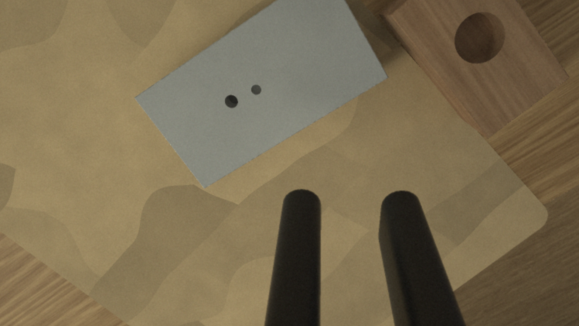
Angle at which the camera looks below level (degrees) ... 69
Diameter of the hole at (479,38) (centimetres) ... 2.3
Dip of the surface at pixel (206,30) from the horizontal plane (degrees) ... 0
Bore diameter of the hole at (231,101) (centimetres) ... 0.7
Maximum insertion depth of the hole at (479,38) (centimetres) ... 1.4
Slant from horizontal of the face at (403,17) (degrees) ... 0
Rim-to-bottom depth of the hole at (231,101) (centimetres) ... 1.0
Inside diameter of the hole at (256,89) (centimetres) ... 0.5
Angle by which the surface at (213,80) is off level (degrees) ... 0
